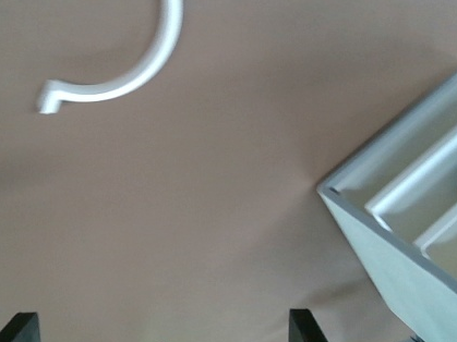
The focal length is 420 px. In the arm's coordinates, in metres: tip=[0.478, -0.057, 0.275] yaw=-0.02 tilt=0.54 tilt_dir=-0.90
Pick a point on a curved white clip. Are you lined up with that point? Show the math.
Curved white clip: at (57, 90)
Where the gripper would land: (75, 103)
Gap right in the image ≈ -0.013 m
Gap up in the image ≈ 0.012 m
Image right, in the arm's axes = (cos(yaw), sin(yaw)) = (cos(-0.02), sin(-0.02)) = (1.000, -0.020)
Image up, in the arm's axes = (-sin(yaw), cos(yaw)) = (0.020, 1.000)
Move = gap right · image right + gap up · image up = -0.013 · (1.000, -0.020) + 0.012 · (0.020, 1.000) = (-0.013, 0.012) m
New position = tip + move = (0.478, -0.057) + (-0.013, 0.012) = (0.465, -0.045) m
Length of the move = √((-0.013)² + 0.012²) = 0.018 m
Lined up (within 0.02 m)? 0.018 < 0.02, so yes
